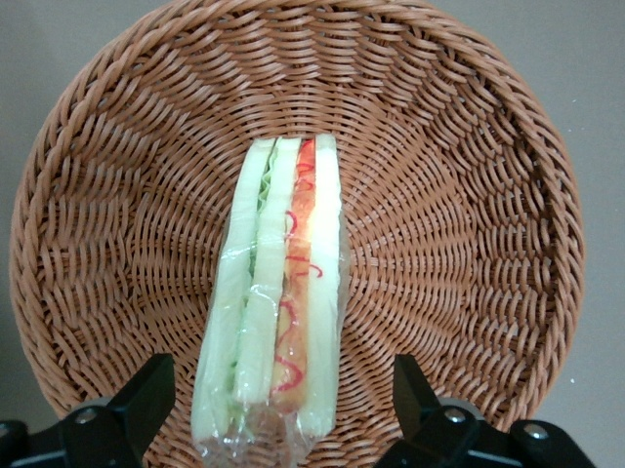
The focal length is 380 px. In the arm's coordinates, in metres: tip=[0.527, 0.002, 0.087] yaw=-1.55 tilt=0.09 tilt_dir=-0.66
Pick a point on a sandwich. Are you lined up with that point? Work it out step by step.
Sandwich: pixel (277, 292)
Spot straight below the gripper: (287, 360)
Error right in the image: about -0.003 m
Error up in the image: about 0.033 m
Image right, in the arm's axes = (cos(yaw), sin(yaw)) = (cos(-1.55), sin(-1.55)) = (0.021, -1.000)
Image up, in the arm's axes = (-sin(yaw), cos(yaw)) = (1.000, 0.021)
Move = error right * image right + error up * image up = -0.003 * (0.021, -1.000) + 0.033 * (1.000, 0.021) = (0.033, 0.004) m
Goal = tip + move = (0.527, 0.002) + (0.033, 0.004) = (0.560, 0.006) m
Distance to move = sqrt(0.033^2 + 0.004^2) = 0.033 m
Lined up (within 0.02 m)? 0.033 >= 0.02, so no
